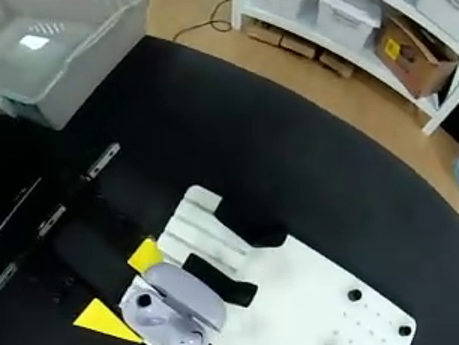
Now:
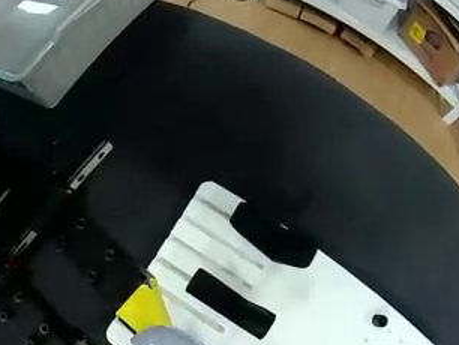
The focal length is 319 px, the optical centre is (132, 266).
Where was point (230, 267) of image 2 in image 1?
[217, 255]
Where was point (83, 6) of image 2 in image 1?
[87, 41]
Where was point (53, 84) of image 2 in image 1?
[61, 109]
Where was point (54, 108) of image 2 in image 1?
[62, 130]
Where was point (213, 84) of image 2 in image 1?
[197, 106]
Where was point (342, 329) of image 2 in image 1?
[321, 302]
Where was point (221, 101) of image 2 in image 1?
[204, 120]
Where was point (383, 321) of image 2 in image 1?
[358, 296]
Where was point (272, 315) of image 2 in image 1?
[254, 286]
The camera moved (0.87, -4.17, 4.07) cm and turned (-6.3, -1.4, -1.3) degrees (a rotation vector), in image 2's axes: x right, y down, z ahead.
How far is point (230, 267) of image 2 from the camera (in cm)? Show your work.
Match in image 1: (217, 255)
Lens distortion: small
With the camera's turn undone = (217, 255) rotated by (6.3, 1.4, 1.3) degrees = (227, 221)
Disparity in y = 221 − 267 = -46 px
Pixels from centre = 221 − 266 = -45 px
Depth = (focal length × move down − pixels from centre × move ahead) ÷ disparity = (319 × (-4.17) − (-45) × 4.07) ÷ (-46) = (-1330.23 − (-183.15)) ÷ (-46) = -1147.08 ÷ (-46) = 24.9 cm
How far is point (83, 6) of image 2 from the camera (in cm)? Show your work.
Match in image 1: (87, 41)
Lens distortion: too large to triangulate
Estimated depth ≈ 21.1 cm
